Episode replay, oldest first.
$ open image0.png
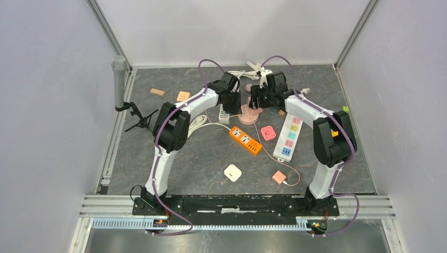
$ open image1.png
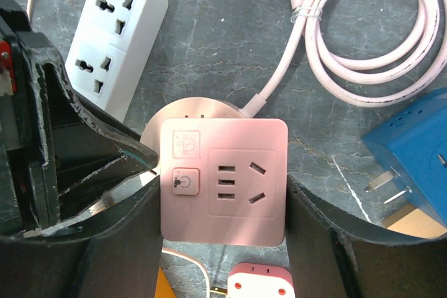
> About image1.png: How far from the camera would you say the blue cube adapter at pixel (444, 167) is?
14.1 centimetres
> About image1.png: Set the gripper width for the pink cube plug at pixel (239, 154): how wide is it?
5.7 centimetres
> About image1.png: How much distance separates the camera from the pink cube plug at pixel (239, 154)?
11.9 centimetres
